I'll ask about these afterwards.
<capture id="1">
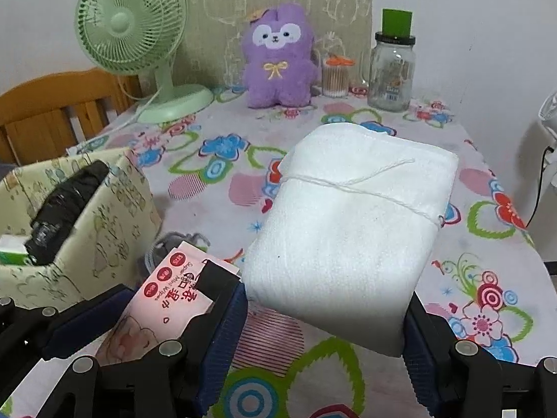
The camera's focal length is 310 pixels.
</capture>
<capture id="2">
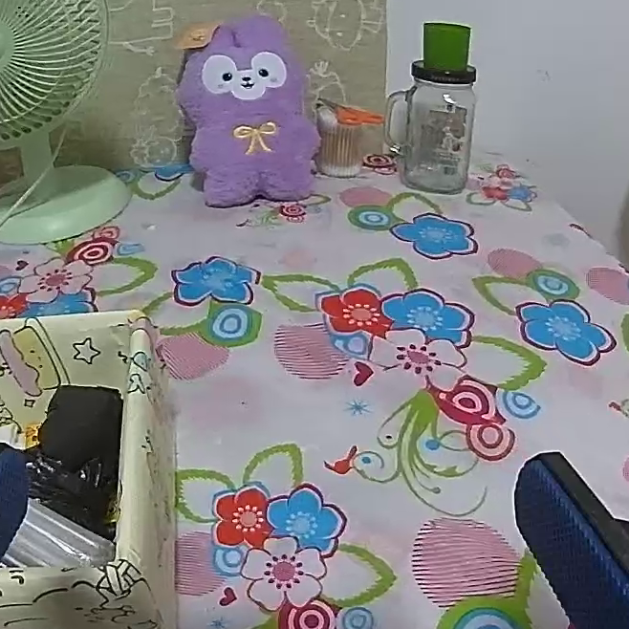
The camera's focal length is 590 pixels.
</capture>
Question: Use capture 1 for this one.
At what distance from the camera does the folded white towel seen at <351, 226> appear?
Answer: 11.2 centimeters or so.

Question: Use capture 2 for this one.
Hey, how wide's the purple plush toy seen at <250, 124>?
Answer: 11.9 centimeters wide.

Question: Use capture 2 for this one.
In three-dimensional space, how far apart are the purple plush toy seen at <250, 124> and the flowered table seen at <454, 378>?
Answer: Roughly 34.4 centimeters.

